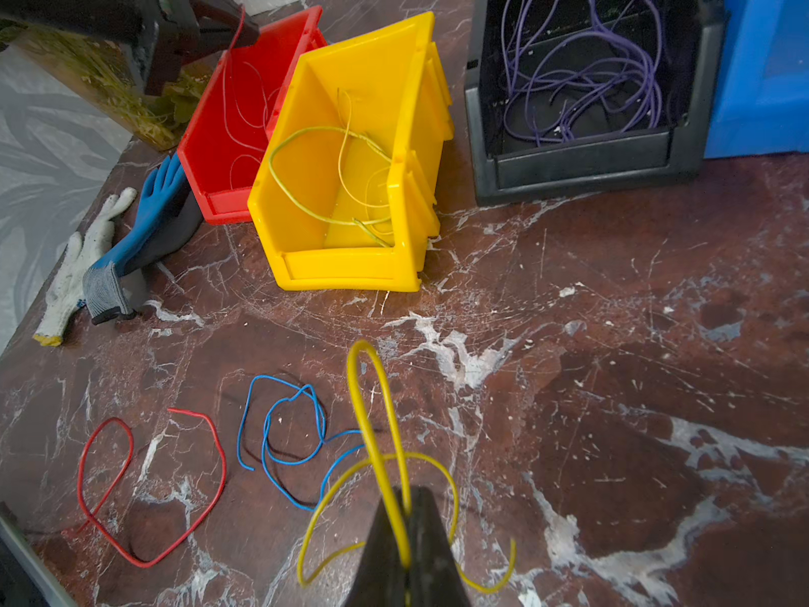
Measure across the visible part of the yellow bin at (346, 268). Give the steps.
Real size ~ 18.3 cm
Edges: (349, 288), (352, 38)
Size in the image = sqrt((352 - 349)**2 + (288 - 38)**2) = 250 px
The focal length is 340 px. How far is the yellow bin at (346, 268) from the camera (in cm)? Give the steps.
Distance from the camera = focal length * real size / size in the image = 340 * 18.3 / 250 = 24.9 cm
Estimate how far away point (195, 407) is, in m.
0.30
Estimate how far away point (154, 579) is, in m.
0.26
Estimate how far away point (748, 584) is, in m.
0.14
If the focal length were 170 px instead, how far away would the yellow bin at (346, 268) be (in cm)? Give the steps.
Distance from the camera = focal length * real size / size in the image = 170 * 18.3 / 250 = 12.4 cm
